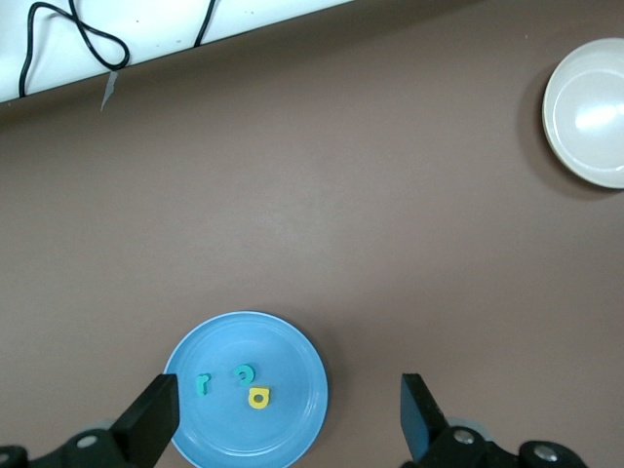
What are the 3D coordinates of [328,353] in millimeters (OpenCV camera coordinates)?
(16, 145, 477)

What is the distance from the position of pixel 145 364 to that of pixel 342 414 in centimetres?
25.4

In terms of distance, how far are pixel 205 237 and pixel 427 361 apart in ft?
1.063

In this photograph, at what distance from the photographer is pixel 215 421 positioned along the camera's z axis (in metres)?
0.462

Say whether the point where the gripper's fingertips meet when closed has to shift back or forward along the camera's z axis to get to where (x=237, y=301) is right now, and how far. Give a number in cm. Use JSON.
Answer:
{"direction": "forward", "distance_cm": 31.2}

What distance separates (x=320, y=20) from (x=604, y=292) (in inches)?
20.53

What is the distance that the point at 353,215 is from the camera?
19.22 inches

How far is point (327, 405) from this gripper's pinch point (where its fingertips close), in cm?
31.8

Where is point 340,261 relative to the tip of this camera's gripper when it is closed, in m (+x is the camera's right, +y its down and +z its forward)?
(0.043, -0.032, 0.320)

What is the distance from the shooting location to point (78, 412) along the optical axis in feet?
1.510

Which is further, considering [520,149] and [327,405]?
[520,149]

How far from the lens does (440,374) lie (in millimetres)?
480

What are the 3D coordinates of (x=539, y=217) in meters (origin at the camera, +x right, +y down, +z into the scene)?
(0.298, -0.027, 0.497)

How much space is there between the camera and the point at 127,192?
479mm

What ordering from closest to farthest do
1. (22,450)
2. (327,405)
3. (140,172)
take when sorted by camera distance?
(22,450) < (327,405) < (140,172)

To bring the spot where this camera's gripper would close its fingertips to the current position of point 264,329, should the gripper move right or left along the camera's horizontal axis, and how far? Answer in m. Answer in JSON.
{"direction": "left", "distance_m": 0.052}

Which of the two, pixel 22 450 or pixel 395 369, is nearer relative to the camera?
pixel 22 450

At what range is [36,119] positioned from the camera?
480 millimetres

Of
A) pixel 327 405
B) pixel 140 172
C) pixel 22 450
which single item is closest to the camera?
pixel 22 450

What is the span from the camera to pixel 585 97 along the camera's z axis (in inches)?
19.82

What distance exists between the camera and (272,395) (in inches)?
18.36

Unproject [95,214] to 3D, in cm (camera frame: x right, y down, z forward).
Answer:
(-27.9, -2.9, 47.6)

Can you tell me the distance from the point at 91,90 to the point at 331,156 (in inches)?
12.69

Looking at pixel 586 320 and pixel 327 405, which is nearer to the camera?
pixel 327 405

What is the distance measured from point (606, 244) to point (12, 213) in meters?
0.772

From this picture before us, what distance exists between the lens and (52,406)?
45.9cm

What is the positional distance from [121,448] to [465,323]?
45.5cm
